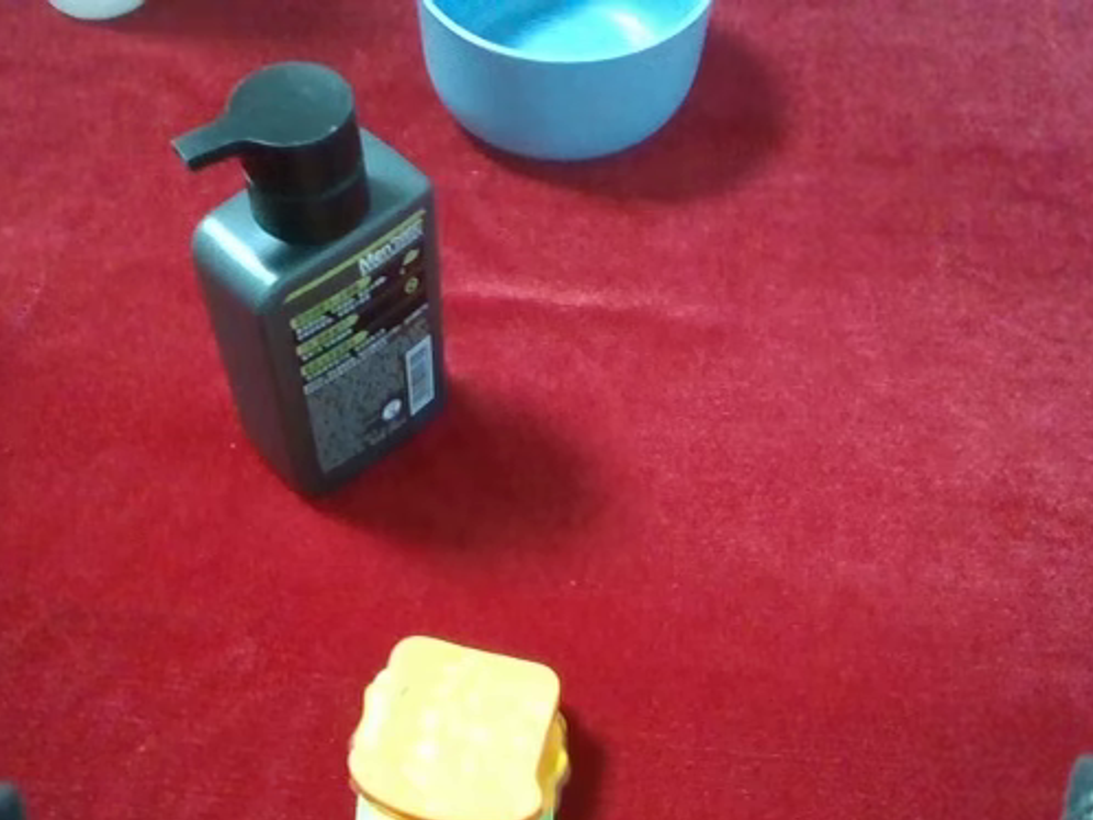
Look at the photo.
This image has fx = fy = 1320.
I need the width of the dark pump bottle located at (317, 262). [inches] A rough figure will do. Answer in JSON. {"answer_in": 3}
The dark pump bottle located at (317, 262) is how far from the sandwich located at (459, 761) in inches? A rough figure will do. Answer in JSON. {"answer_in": 5}
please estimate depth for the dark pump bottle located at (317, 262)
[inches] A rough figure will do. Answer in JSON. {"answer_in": 14}
